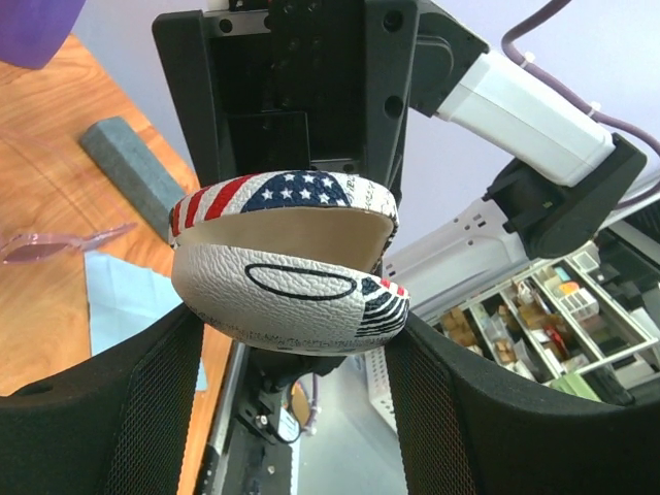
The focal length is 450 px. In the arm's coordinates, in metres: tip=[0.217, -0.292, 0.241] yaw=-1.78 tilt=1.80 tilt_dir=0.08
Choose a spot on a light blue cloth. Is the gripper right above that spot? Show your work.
Light blue cloth: pixel (133, 298)
Going straight down, the gripper lands: left of the image
Gap right in the image ≈ 0.027 m
Gap up in the image ≈ 0.243 m
Image right, in the arm's axes = (cos(yaw), sin(yaw)) = (cos(-1.78), sin(-1.78)) = (-0.208, -0.978)
Image up, in the arm's axes = (-sin(yaw), cos(yaw)) = (0.978, -0.208)
Move = gap right · image right + gap up · image up = 0.027 · (-0.208, -0.978) + 0.243 · (0.978, -0.208) = (0.232, -0.077) m
Goal = tip + move = (0.217, -0.292) + (0.232, -0.077) = (0.449, -0.369) m
Distance to move = √(0.232² + (-0.077)²) = 0.244 m
Lined up (within 0.02 m)? 0.244 ≥ 0.02, so no
